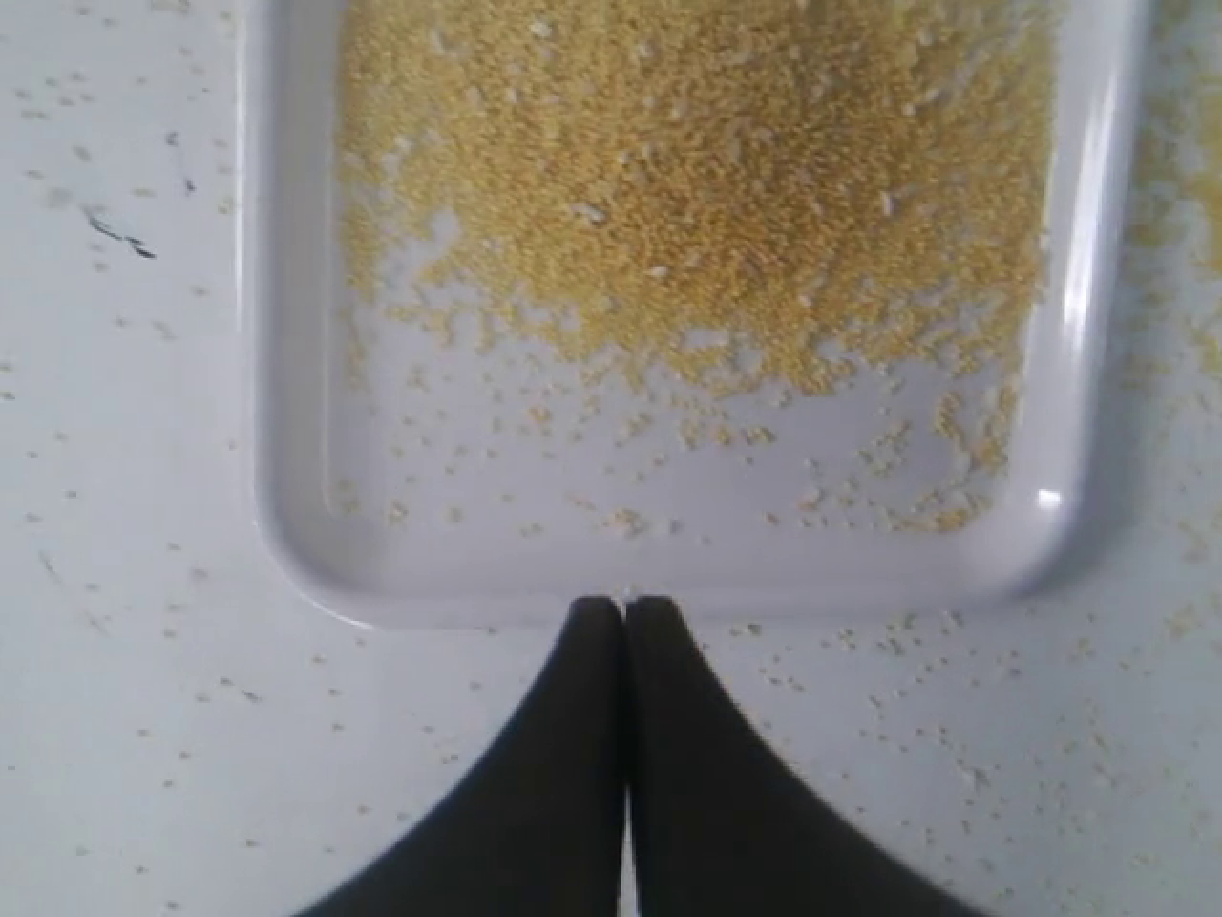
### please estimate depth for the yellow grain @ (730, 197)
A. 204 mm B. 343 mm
A

